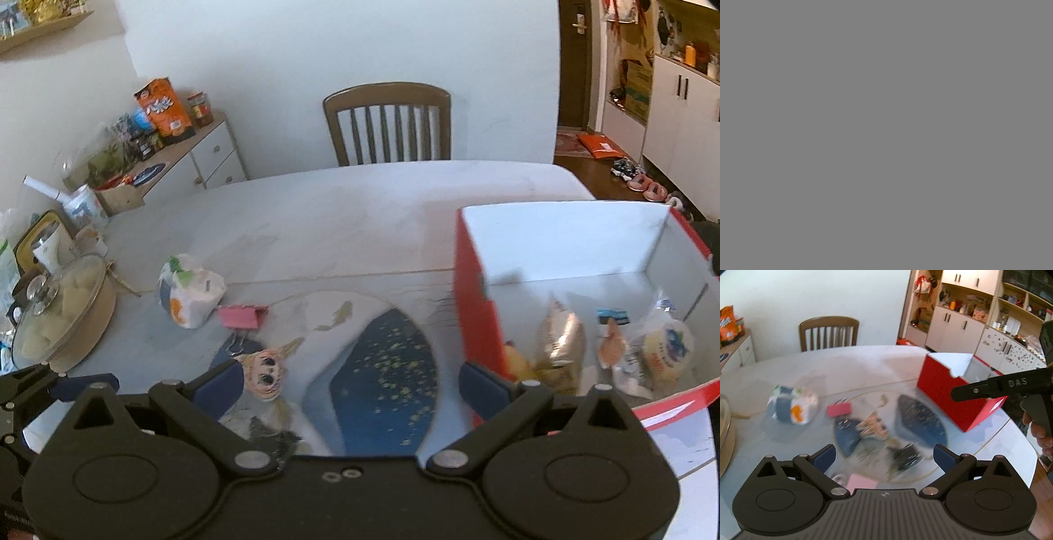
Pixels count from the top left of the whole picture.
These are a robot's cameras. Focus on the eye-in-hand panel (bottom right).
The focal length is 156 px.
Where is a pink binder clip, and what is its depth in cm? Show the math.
Location: (839, 409)
Edges: (835, 402), (848, 426)
Size in pixels = √((848 − 835)² + (426 − 402)²) = 27 px
Physical size ≈ 5.7 cm
Distance = focal length × physical size / size in pixels = 156 × 5.7 / 27 = 32.9 cm
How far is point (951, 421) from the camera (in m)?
0.377
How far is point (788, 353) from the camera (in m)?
1.024
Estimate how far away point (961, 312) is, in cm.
200.0
